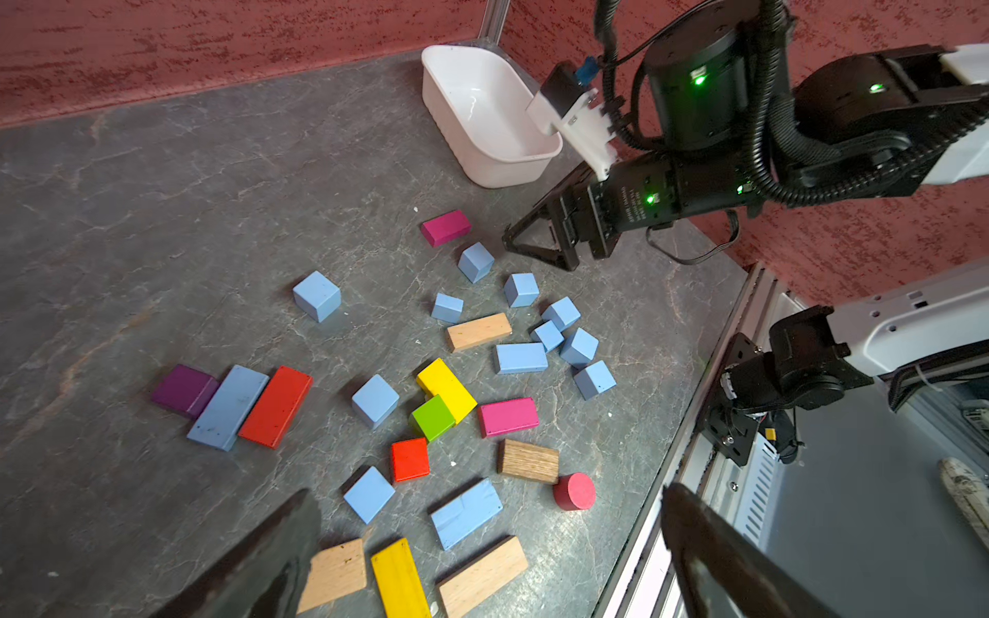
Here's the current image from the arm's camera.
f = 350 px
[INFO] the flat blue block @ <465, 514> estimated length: 6.0 cm
